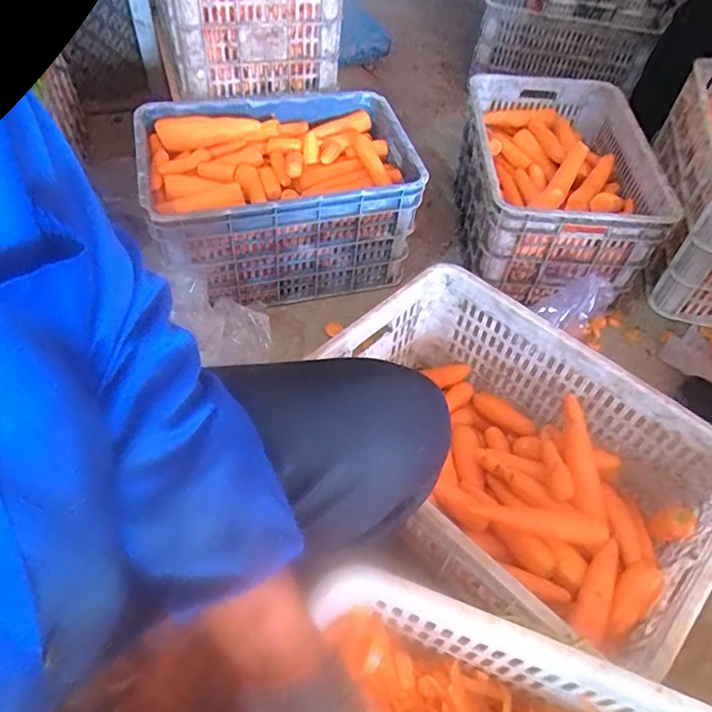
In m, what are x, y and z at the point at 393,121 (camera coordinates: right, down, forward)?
(0.083, -0.515, 1.182)

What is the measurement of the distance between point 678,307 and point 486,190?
0.51m

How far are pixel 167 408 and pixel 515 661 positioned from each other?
0.43 meters

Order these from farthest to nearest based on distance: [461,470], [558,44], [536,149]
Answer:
1. [558,44]
2. [536,149]
3. [461,470]

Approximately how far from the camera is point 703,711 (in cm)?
47.5

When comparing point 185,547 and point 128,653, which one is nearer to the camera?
point 185,547

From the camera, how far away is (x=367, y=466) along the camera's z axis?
1.405 ft

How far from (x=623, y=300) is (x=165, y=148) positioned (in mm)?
1046

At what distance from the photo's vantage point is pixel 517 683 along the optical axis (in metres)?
0.58

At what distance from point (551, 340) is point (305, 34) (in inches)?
32.59

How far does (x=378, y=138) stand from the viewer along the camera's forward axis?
1.19m

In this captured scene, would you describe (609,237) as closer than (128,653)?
No

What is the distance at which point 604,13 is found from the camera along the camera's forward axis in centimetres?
163.9

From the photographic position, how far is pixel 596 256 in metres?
1.11

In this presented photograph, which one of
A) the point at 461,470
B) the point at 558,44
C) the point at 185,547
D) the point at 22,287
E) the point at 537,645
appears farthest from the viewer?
the point at 558,44

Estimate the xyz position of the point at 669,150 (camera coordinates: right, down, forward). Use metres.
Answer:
(0.801, -0.525, 1.375)

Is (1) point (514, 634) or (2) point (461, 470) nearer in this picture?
(1) point (514, 634)

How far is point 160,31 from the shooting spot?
4.441ft

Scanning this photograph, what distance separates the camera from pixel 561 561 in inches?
28.27

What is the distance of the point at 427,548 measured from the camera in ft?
2.27

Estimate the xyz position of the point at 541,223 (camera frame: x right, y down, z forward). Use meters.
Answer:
(0.352, -0.251, 1.020)

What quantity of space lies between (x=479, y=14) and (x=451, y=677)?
203.5 cm

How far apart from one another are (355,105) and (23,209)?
1.11 m
